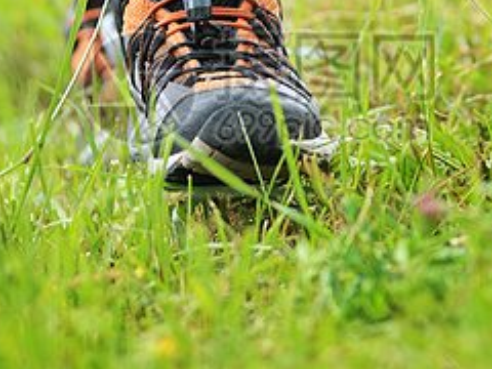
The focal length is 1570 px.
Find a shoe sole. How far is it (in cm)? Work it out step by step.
Location: (214, 156)
Edges: (130, 156), (331, 160)
Size in pixels = √((331 − 130)² + (160 − 156)²) = 201 px
Actual size ≈ 11.4 cm
Distance from the camera = focal length × actual size / size in pixels = 1570 × 11.4 / 201 = 89.0 cm
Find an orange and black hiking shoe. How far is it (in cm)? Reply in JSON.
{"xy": [210, 62], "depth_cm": 93.0}
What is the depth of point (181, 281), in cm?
82.9
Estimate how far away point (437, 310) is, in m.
0.77
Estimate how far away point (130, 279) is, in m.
0.84
